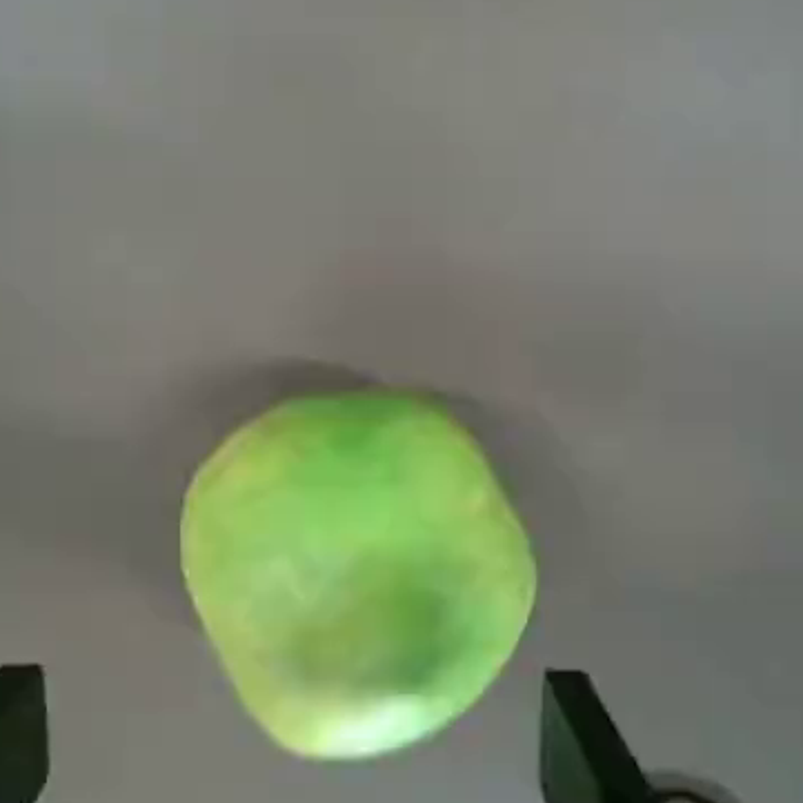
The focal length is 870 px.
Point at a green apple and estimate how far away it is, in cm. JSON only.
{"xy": [357, 559], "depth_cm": 17.4}
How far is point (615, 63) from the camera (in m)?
0.204
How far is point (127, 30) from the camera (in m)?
0.205
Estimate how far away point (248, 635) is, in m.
0.179
